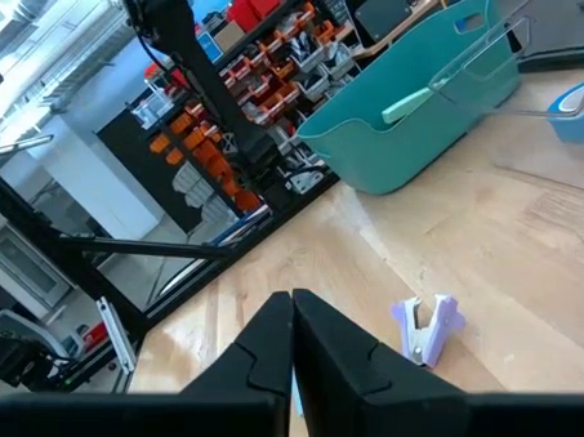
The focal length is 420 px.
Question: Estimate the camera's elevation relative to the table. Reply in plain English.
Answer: It's 23.9cm up.

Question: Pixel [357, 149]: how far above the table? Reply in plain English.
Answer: It's 7.9cm up.

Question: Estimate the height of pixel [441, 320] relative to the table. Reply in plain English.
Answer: Its height is 2.0cm.

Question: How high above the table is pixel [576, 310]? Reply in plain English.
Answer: It's 0.0cm up.

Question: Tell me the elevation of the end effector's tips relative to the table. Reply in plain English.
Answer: The tips are 18.7cm up.

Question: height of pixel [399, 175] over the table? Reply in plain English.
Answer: It's 1.7cm up.

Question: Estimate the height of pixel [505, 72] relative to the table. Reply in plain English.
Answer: It's 3.3cm up.

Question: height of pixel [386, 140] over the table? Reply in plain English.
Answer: It's 6.8cm up.

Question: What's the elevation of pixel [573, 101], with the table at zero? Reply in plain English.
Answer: Its height is 2.8cm.

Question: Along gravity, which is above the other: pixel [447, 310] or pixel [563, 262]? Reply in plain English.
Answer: It's pixel [447, 310].

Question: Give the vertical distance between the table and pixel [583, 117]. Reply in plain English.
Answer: Its height is 2.2cm.

